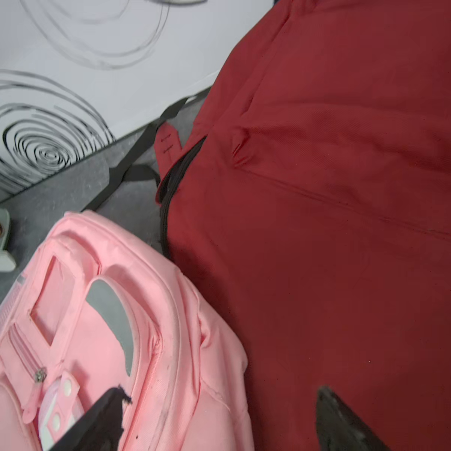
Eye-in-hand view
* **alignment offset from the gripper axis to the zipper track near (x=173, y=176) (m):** 0.06 left; 0.00 up
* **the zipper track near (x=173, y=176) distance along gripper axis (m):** 0.24
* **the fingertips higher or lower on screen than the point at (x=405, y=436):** higher
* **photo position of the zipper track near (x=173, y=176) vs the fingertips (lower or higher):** higher
